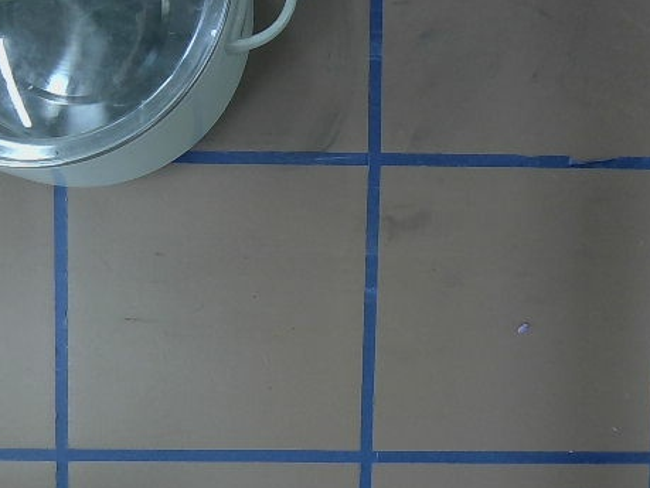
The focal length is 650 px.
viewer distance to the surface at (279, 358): 52 cm
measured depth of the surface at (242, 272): 51 cm
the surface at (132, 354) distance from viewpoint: 51 cm
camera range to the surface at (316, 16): 50 cm
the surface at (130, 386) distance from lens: 51 cm
